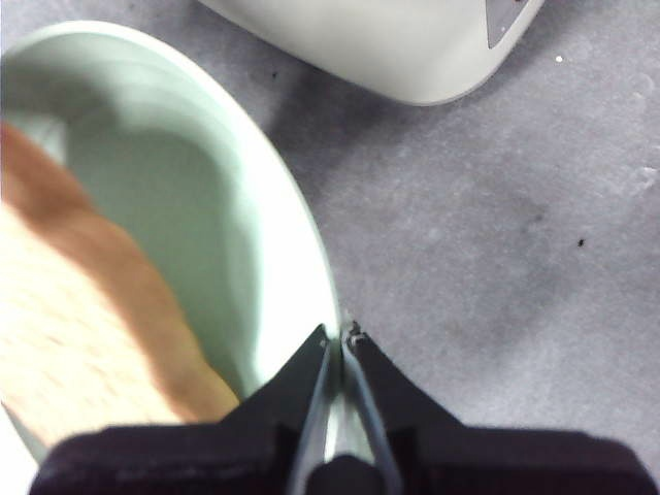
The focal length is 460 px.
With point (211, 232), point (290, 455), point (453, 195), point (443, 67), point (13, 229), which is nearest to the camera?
point (290, 455)

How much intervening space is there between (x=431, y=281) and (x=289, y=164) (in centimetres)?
12.1

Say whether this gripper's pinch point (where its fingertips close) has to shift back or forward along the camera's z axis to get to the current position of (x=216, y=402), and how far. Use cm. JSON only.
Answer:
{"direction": "forward", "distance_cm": 3.7}

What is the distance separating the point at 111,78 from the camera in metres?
0.165

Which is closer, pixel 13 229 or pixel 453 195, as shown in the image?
pixel 13 229

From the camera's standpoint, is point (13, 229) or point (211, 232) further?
point (211, 232)

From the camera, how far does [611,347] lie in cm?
23.6

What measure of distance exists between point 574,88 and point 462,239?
103mm

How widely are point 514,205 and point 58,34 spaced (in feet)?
0.726

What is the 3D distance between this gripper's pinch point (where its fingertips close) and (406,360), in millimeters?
151

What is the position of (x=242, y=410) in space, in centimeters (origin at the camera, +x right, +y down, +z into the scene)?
(-1.7, 3.0, 8.4)

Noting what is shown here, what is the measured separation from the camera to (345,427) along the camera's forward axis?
0.369ft

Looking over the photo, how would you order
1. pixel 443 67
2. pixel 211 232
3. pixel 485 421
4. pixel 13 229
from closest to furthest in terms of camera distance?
pixel 13 229
pixel 211 232
pixel 443 67
pixel 485 421

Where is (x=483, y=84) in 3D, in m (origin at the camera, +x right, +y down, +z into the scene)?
(0.079, -0.088, 0.253)

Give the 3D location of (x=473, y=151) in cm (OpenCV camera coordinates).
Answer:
(7.8, -5.5, 26.9)

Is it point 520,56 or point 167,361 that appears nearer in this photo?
point 167,361

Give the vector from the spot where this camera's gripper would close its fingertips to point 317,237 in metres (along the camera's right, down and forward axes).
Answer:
(-0.007, -0.032, 0.006)

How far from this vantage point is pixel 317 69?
31.2 cm

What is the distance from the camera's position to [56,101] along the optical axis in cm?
17.3

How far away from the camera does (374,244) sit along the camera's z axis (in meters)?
0.278

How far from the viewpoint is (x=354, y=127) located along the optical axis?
29.5cm

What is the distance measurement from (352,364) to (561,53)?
241 mm

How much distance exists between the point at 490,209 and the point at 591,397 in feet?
0.357

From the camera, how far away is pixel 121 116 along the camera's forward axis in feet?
0.572

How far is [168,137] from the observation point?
0.563ft

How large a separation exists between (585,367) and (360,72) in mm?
194

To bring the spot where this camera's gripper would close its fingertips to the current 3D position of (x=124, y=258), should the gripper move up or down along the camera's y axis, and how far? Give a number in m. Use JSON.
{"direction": "up", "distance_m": 0.025}
